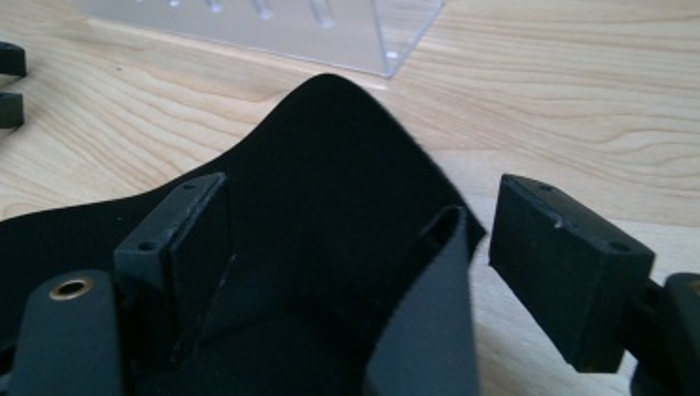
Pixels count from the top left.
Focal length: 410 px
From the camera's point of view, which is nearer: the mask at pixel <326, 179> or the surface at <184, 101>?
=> mask at pixel <326, 179>
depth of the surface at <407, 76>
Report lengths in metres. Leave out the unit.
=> 0.199
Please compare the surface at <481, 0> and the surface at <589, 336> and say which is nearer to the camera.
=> surface at <589, 336>
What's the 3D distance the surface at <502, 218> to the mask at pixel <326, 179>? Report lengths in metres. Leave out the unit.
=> 0.085
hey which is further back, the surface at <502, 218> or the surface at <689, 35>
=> surface at <689, 35>
